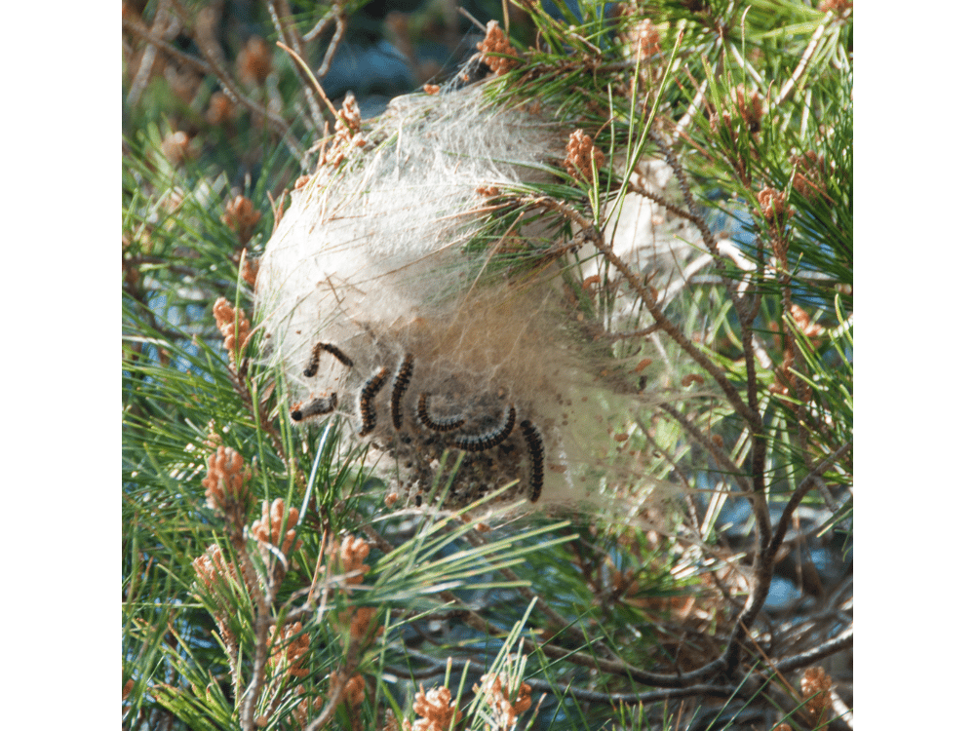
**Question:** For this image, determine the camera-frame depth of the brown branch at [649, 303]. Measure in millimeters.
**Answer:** 441 millimeters.

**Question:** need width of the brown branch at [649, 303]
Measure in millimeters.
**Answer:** roughly 5 millimeters

